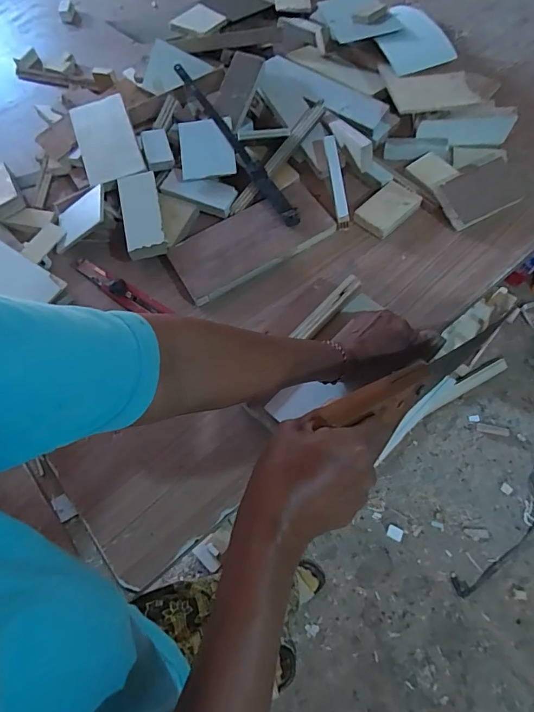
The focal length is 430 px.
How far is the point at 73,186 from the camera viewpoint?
26.05 inches

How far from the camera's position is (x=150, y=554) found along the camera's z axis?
1.439 ft

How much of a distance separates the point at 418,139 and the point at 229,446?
1.644ft

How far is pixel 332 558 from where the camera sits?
3.584 ft

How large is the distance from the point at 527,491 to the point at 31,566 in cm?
128.1

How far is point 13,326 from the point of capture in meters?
0.20

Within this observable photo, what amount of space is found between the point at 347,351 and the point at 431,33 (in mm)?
533

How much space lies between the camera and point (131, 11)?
2.884ft

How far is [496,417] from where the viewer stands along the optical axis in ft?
3.98

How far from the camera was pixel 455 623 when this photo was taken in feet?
3.37

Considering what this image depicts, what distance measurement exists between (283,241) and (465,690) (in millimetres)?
1083

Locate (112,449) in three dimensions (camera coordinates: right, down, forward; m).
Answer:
(-0.174, 0.105, 0.487)

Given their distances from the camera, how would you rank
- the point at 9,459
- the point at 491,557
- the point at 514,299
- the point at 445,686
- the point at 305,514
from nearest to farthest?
1. the point at 9,459
2. the point at 305,514
3. the point at 445,686
4. the point at 491,557
5. the point at 514,299

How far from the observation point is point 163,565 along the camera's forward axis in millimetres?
435

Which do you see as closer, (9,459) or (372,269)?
(9,459)

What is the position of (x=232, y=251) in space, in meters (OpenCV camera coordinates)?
(-0.045, -0.136, 0.566)

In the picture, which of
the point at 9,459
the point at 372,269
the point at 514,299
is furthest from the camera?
the point at 514,299

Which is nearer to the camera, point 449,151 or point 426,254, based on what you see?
point 426,254

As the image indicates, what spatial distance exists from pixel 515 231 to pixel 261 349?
42.0 centimetres

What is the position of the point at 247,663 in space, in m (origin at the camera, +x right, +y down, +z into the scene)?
(-0.010, 0.154, 0.218)

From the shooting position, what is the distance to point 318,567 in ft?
3.57

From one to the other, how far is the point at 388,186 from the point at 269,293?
22.3 cm

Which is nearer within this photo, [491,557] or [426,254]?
[426,254]
